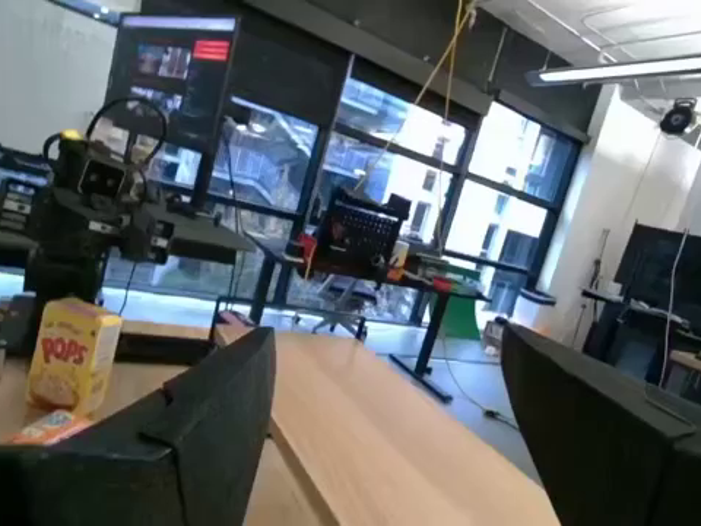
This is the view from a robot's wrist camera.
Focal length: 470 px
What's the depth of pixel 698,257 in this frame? Estimated at 313.7 cm.
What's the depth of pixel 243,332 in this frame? Estimated at 55.0 cm.
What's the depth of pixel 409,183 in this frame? Estimated at 410.7 cm.
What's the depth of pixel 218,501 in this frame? Estimated at 7.3 cm.
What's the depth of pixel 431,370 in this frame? Estimated at 386.6 cm.
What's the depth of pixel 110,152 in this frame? Estimated at 57.8 cm.
